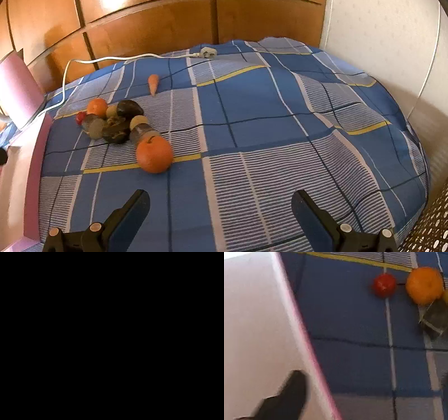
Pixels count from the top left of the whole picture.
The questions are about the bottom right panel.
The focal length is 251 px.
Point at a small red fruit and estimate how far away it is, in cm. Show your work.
Location: (384, 285)
Opposite edges: (374, 294), (394, 277)
Size in pixels = √((394 − 374)² + (294 − 277)²) = 26 px
Real size ≈ 2.8 cm
Depth = focal length × real size / size in pixels = 251 × 2.8 / 26 = 27.0 cm
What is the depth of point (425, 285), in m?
0.256
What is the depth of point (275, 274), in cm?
24.1
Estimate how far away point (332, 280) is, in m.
0.266
